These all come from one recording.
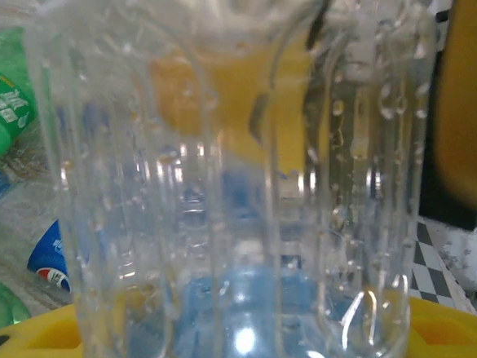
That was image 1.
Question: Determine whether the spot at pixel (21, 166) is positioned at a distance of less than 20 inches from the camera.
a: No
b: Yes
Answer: b

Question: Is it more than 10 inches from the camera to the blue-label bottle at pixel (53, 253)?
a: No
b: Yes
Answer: a

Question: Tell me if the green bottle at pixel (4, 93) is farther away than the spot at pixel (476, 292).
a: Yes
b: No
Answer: b

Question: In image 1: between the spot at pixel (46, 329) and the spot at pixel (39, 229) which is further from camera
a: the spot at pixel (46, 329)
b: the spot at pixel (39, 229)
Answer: b

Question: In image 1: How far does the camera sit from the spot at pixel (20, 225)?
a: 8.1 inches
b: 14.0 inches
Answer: a

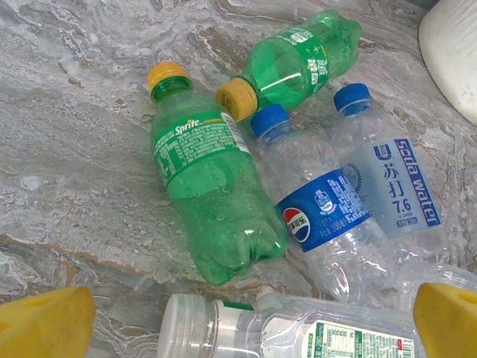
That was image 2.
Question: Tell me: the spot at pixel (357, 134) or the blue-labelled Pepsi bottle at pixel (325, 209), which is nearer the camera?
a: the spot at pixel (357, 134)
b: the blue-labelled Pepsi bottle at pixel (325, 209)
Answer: b

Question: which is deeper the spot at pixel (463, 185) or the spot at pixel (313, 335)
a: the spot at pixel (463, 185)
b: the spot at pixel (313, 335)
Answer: a

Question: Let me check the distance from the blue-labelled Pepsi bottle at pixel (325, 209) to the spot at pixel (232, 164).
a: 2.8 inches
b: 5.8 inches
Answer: a

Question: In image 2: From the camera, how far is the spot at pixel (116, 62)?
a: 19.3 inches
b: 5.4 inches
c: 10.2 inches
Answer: c

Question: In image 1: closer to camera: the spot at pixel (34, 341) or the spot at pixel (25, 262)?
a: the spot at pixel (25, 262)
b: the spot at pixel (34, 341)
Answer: b

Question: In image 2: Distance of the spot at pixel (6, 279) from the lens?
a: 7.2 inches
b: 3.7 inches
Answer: a

